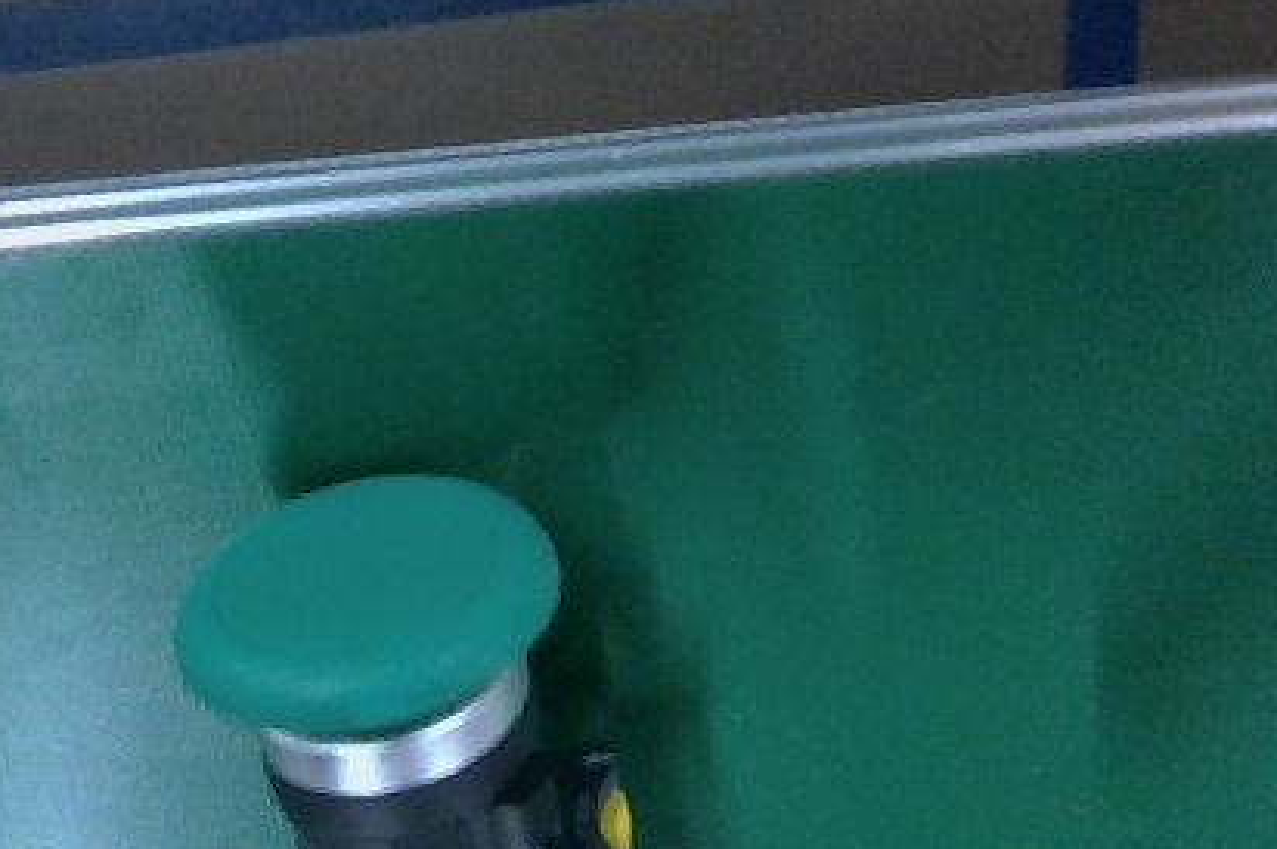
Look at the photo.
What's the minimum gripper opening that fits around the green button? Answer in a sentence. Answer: That'd be about 1.5 in.
